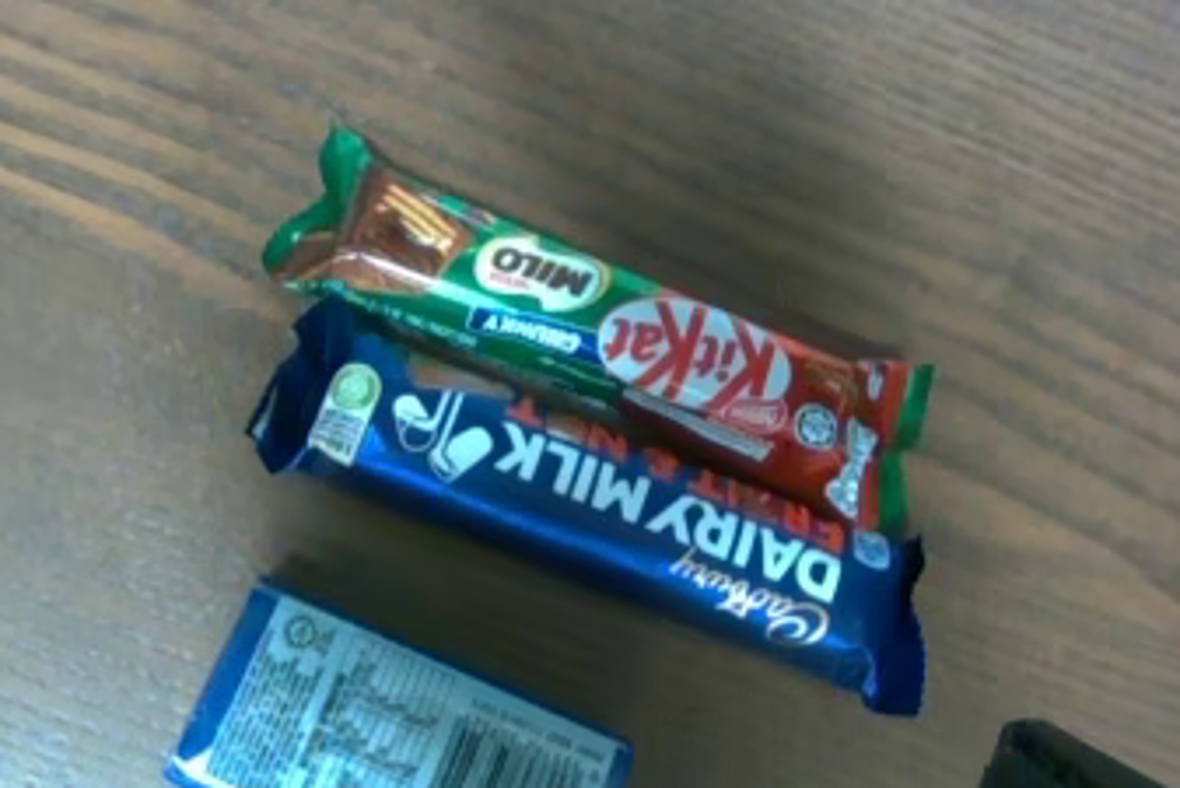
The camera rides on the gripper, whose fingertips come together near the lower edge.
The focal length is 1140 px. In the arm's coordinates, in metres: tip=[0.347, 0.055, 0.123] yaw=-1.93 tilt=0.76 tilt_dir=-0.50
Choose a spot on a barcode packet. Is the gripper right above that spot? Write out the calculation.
Barcode packet: at (425, 775)
Going straight down, the gripper lands at: (354, 749)
Error right in the picture ≈ 0.012 m
Error up in the picture ≈ -0.004 m
Picture right, in the arm's axes = (cos(yaw), sin(yaw)) = (cos(-1.93), sin(-1.93)) = (-0.352, -0.936)
Picture up, in the arm's axes = (-sin(yaw), cos(yaw)) = (0.936, -0.352)
Move = error right × picture right + error up × picture up = 0.012 × (-0.352, -0.936) + (-0.004) × (0.936, -0.352) = (-0.008, -0.010) m
Goal = tip + move = (0.347, 0.055) + (-0.008, -0.010) = (0.339, 0.045) m
Length of the move = √((-0.008)² + (-0.010)²) = 0.013 m
Lined up (within 0.02 m)? 0.013 < 0.02, so yes
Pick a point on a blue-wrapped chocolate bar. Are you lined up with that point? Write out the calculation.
Blue-wrapped chocolate bar: at (372, 418)
Going straight down, the gripper lands at: (354, 749)
Error right in the picture ≈ 0.001 m
Error up in the picture ≈ 0.061 m
Picture right, in the arm's axes = (cos(yaw), sin(yaw)) = (cos(-1.93), sin(-1.93)) = (-0.352, -0.936)
Picture up, in the arm's axes = (-sin(yaw), cos(yaw)) = (0.936, -0.352)
Move = error right × picture right + error up × picture up = 0.001 × (-0.352, -0.936) + 0.061 × (0.936, -0.352) = (0.057, -0.022) m
Goal = tip + move = (0.347, 0.055) + (0.057, -0.022) = (0.404, 0.033) m
Length of the move = √(0.057² + (-0.022)²) = 0.061 m
Lined up (within 0.02 m)? 0.061 ≥ 0.02, so no
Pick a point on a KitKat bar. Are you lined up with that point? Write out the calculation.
KitKat bar: at (800, 415)
Going straight down, the gripper lands at: (354, 749)
Error right in the picture ≈ 0.088 m
Error up in the picture ≈ 0.065 m
Picture right, in the arm's axes = (cos(yaw), sin(yaw)) = (cos(-1.93), sin(-1.93)) = (-0.352, -0.936)
Picture up, in the arm's axes = (-sin(yaw), cos(yaw)) = (0.936, -0.352)
Move = error right × picture right + error up × picture up = 0.088 × (-0.352, -0.936) + 0.065 × (0.936, -0.352) = (0.030, -0.105) m
Goal = tip + move = (0.347, 0.055) + (0.030, -0.105) = (0.377, -0.050) m
Length of the move = √(0.030² + (-0.105)²) = 0.109 m
Lined up (within 0.02 m)? 0.109 ≥ 0.02, so no
